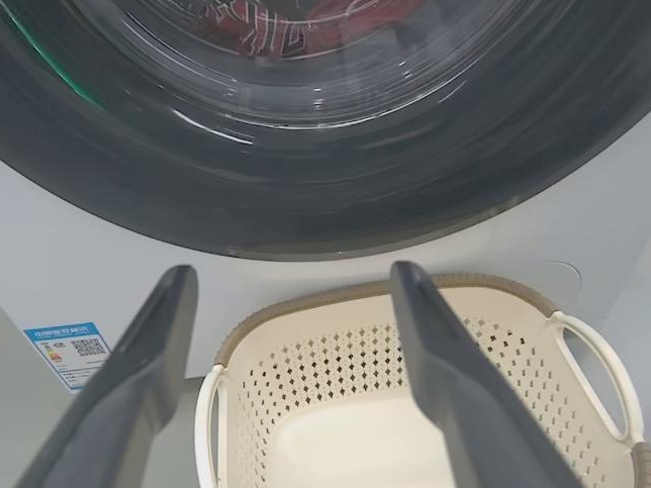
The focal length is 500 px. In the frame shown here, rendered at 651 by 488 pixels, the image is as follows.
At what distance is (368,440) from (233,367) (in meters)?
0.150

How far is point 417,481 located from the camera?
0.451 meters

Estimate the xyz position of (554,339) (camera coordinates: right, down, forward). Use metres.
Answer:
(0.168, 0.070, 0.389)

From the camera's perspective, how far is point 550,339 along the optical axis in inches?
15.50

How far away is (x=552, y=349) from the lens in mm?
393

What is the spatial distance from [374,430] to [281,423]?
84 millimetres

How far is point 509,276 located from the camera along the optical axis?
43.6cm

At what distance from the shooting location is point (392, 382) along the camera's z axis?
0.478 m

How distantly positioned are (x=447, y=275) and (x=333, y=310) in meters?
0.096

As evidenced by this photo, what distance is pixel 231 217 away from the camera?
0.316m

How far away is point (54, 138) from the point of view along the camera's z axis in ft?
0.859

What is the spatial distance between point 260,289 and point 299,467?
15.9cm

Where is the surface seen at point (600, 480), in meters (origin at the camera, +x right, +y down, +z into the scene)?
(0.177, 0.152, 0.348)

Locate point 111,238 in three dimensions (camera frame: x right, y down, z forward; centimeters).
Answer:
(-14.7, -0.3, 33.2)

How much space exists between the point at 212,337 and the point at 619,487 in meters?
0.298

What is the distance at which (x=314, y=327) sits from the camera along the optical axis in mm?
414

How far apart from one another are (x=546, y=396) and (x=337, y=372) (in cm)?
16.6

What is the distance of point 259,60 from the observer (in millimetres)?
309
